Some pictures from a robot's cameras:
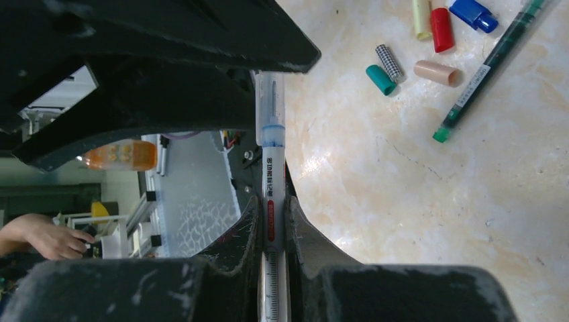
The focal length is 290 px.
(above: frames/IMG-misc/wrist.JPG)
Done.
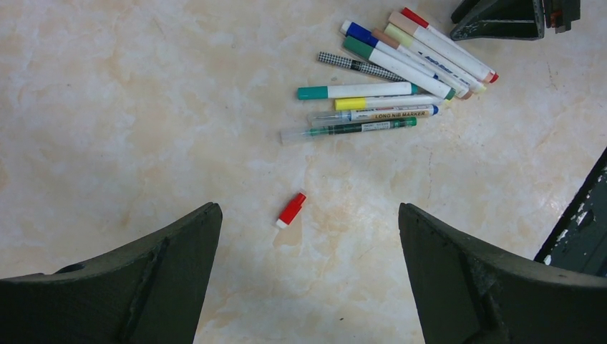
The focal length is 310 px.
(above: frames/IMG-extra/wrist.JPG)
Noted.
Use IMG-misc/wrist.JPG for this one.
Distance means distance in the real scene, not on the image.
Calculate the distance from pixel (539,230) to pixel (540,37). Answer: Approximately 11.9 centimeters.
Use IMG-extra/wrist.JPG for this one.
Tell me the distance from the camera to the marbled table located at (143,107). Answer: Approximately 31.5 centimeters.
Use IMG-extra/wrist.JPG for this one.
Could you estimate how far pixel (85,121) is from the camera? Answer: Approximately 31.3 centimeters.
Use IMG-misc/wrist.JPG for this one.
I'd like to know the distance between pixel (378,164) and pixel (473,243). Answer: Approximately 9.6 centimeters.
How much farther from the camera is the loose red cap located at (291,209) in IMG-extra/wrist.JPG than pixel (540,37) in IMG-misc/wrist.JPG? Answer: 13.6 centimeters.
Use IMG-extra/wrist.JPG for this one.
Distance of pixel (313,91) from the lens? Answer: Approximately 31.1 centimeters.
